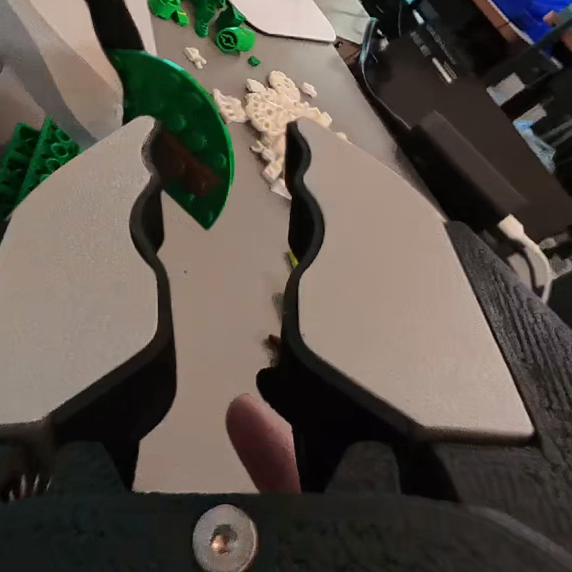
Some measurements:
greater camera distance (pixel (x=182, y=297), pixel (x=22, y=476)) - Pixel (x=182, y=297)
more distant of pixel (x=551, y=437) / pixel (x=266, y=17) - Pixel (x=266, y=17)
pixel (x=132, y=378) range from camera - 3 inches
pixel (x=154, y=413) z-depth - 3 inches
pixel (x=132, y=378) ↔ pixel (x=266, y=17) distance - 16 inches
